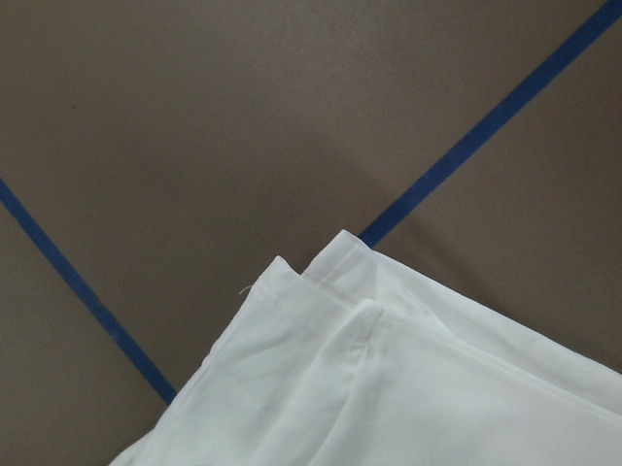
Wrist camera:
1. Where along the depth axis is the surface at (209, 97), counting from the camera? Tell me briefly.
25.9 cm or so.
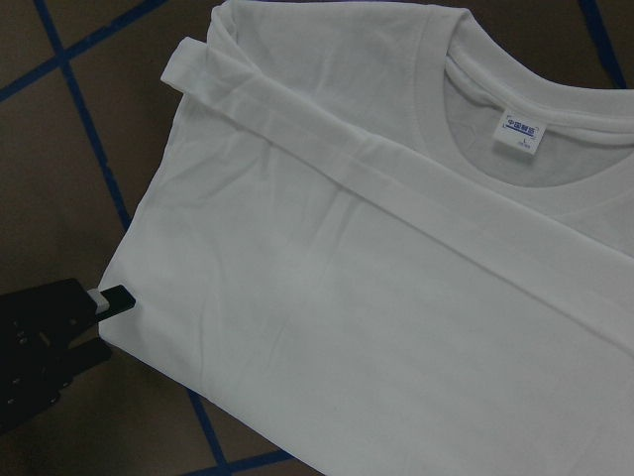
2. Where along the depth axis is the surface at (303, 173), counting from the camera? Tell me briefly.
35.9 cm or so.
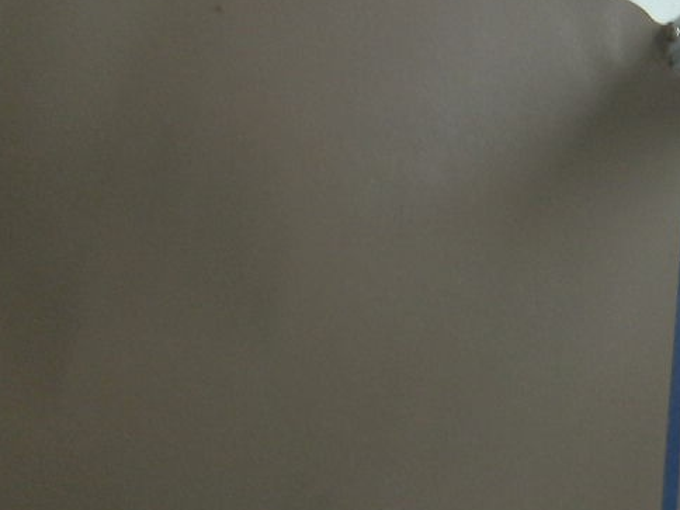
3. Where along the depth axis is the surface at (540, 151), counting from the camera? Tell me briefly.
33.1 cm or so.
